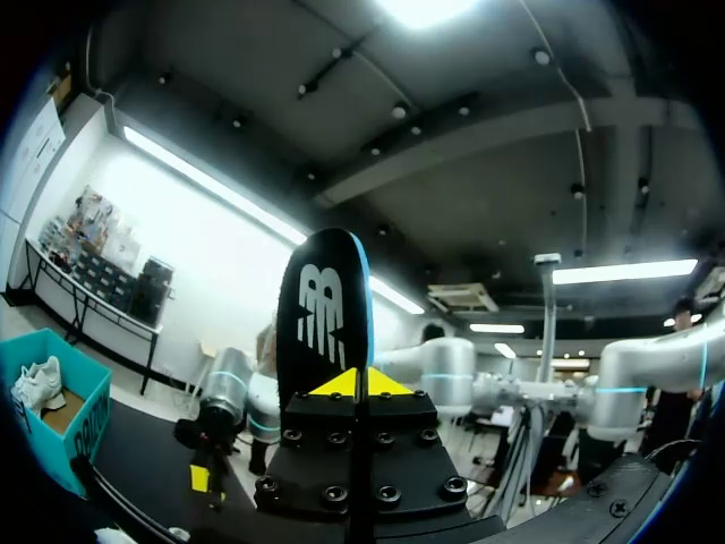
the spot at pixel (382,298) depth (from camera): 4.6 metres
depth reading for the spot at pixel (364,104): 1.9 metres
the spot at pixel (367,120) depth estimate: 2.0 metres
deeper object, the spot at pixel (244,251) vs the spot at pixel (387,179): The spot at pixel (244,251)
